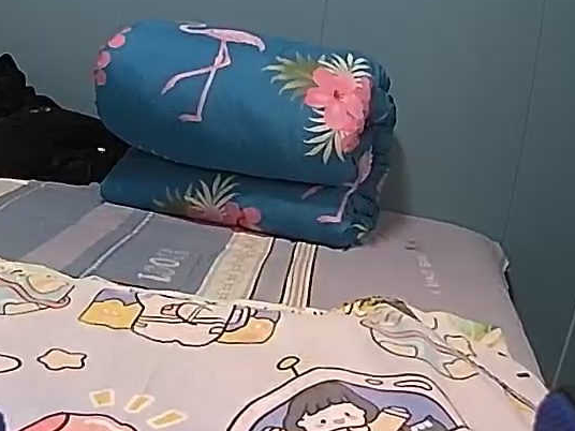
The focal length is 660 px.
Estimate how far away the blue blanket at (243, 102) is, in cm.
143.9
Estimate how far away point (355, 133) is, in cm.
130.2
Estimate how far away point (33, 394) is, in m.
0.633
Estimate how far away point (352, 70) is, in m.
1.367
